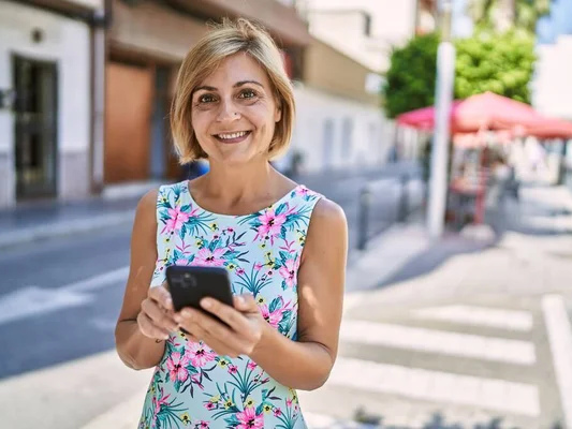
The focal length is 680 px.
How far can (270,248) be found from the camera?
1.74 meters

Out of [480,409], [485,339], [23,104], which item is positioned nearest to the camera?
[480,409]

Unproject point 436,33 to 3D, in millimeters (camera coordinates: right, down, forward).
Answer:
(3820, -4597, 17320)

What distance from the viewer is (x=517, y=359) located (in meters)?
5.62

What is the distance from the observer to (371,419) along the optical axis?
431 centimetres

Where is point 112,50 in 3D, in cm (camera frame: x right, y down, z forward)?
(-451, -424, 1779)

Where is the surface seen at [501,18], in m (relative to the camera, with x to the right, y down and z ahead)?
(6.83, -6.20, 21.54)

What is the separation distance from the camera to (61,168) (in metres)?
15.2

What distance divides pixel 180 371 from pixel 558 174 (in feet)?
99.2

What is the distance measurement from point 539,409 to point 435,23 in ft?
178

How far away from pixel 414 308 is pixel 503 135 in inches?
398

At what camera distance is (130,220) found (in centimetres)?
1300

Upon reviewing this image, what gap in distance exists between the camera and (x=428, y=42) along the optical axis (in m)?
16.5

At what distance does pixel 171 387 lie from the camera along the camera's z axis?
5.71 ft

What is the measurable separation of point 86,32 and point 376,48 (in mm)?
33449

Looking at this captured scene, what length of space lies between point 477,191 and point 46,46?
9.44 metres

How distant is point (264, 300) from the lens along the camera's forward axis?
1703mm

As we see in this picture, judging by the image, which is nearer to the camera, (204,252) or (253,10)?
(204,252)

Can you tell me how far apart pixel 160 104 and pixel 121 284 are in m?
13.9

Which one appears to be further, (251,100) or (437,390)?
(437,390)

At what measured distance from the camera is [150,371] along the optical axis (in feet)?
16.4

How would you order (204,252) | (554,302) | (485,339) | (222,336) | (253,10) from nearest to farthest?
(222,336)
(204,252)
(485,339)
(554,302)
(253,10)

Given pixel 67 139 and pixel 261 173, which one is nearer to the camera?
pixel 261 173
